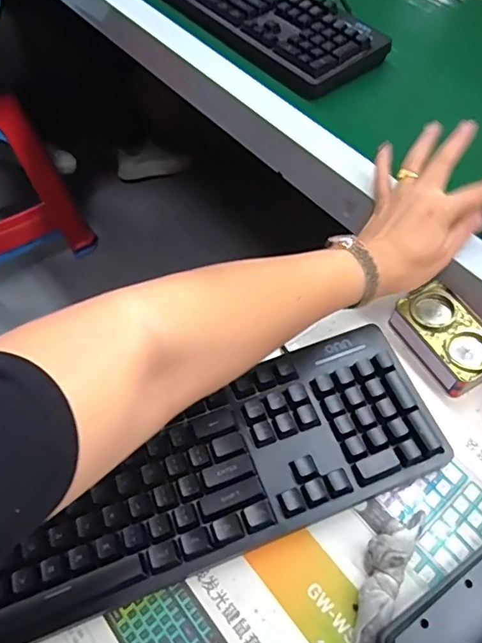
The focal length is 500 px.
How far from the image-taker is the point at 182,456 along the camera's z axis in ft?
1.27

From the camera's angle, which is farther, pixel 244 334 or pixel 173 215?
pixel 173 215

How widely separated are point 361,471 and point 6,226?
117.8 centimetres

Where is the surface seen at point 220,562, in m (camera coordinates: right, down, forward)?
(-0.015, 0.176, 0.365)

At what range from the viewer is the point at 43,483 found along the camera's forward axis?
212 millimetres

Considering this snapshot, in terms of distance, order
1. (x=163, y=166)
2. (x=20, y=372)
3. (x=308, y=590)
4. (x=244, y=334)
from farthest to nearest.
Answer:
1. (x=163, y=166)
2. (x=308, y=590)
3. (x=244, y=334)
4. (x=20, y=372)

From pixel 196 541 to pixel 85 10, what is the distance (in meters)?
1.11

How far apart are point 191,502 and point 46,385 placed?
0.620 feet

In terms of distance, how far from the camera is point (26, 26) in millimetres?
1034

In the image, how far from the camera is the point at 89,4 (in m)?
1.06

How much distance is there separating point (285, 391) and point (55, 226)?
1.17 meters

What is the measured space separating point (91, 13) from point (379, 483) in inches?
43.86

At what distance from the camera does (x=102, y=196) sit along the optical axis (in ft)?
5.29

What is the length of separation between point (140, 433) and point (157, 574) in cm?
12.9

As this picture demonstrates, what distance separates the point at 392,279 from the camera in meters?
0.42

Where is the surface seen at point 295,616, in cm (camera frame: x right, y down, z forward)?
(3.9, 21.1, 35.4)

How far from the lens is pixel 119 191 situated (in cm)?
164.4

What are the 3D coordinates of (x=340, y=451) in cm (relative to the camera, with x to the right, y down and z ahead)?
(8.0, 10.4, 39.6)

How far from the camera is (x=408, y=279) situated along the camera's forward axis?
0.42 meters

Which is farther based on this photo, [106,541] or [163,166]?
[163,166]

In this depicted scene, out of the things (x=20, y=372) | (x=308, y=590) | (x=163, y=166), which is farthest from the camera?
(x=163, y=166)

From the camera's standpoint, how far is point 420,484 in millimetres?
402

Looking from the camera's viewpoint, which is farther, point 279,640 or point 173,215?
point 173,215
